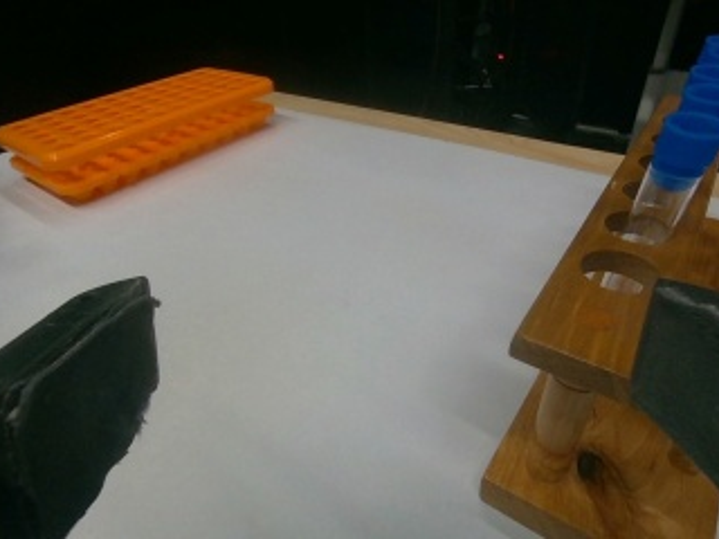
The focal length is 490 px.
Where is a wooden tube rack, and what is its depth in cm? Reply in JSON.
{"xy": [623, 488], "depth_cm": 16.5}
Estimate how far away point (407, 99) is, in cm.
163.0
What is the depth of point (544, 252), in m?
0.307
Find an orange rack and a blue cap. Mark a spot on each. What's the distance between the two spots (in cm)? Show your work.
Orange rack: at (97, 144), depth ≈ 39.9 cm
Blue cap: at (693, 138), depth ≈ 13.4 cm
Difference across the image ≈ 30.5 cm
Depth difference = 39.9 - 13.4 = 26.5 cm
Distance = sqrt(difference across the image^2 + depth difference^2) = sqrt(30.5^2 + 26.5^2) = 40.4 cm
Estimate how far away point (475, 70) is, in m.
1.881
